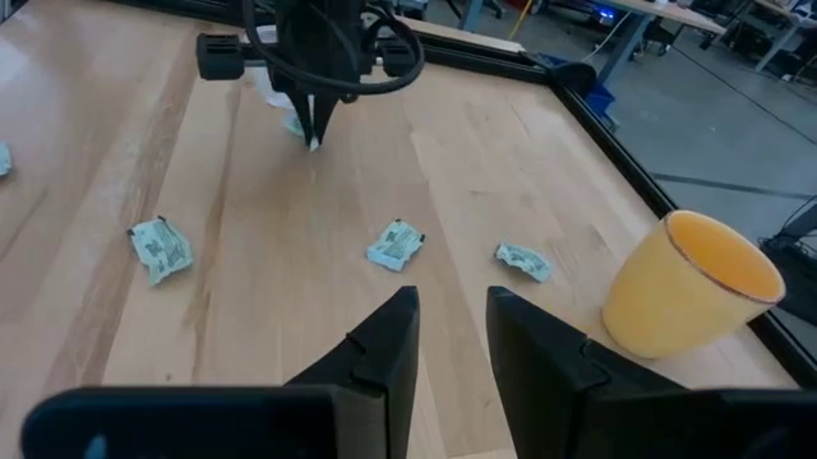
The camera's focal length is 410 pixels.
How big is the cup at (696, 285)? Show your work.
Real size ≈ 12.1 cm
Opposite edges: (635, 353), (742, 236)
Apparent size = √((742 − 635)² + (353 − 236)²) = 159 px
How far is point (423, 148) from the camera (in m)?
0.47
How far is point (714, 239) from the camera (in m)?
0.32
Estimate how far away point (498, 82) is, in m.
0.68
